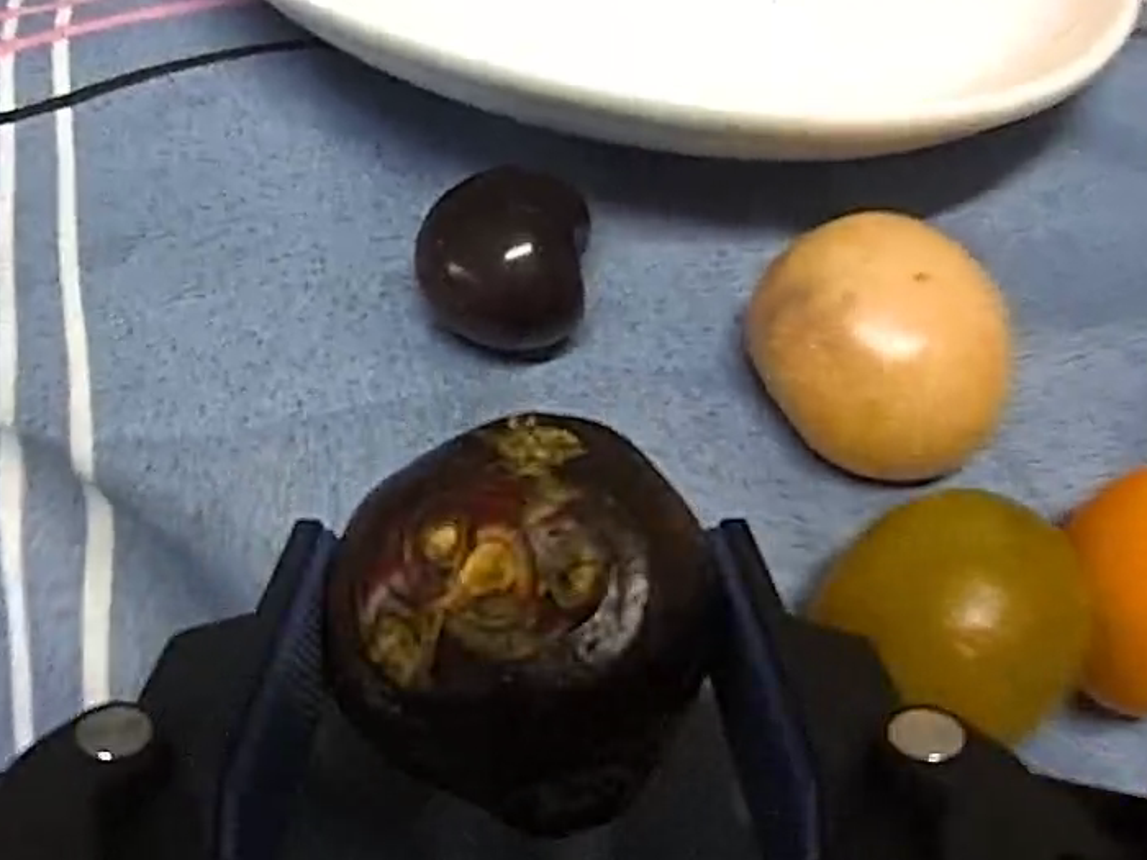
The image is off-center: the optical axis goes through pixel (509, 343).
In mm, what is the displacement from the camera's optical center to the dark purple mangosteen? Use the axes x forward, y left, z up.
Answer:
[101, 0, -35]
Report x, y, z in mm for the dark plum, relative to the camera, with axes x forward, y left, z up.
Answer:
[160, 2, 0]
